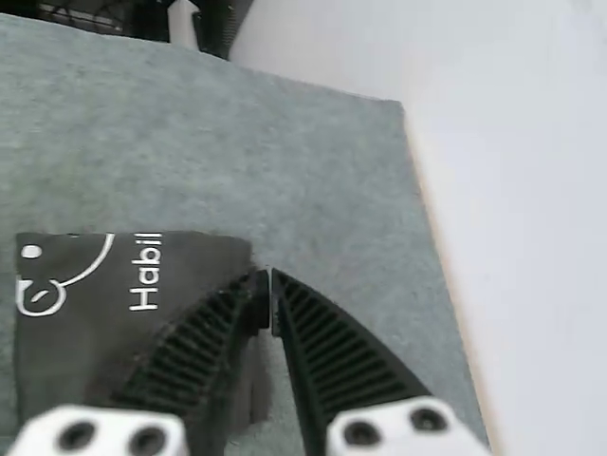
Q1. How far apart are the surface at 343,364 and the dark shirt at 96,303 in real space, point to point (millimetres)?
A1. 271 millimetres.

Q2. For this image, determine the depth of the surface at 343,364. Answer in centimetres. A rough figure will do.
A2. 9 centimetres.

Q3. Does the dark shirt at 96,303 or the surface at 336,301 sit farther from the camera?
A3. The surface at 336,301.

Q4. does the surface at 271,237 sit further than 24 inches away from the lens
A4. No.

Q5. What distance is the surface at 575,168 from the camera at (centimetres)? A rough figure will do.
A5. 40 centimetres.

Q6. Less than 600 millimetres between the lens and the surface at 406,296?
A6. Yes.

